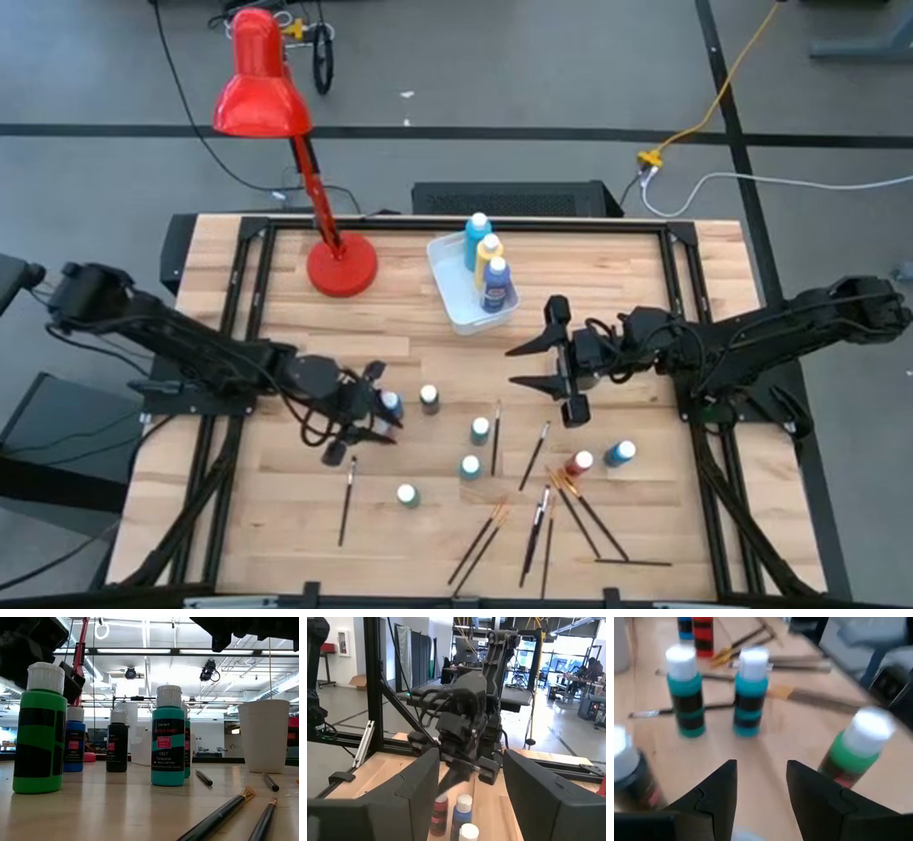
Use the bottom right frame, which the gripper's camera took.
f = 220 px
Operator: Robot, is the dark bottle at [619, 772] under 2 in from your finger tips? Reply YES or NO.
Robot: NO
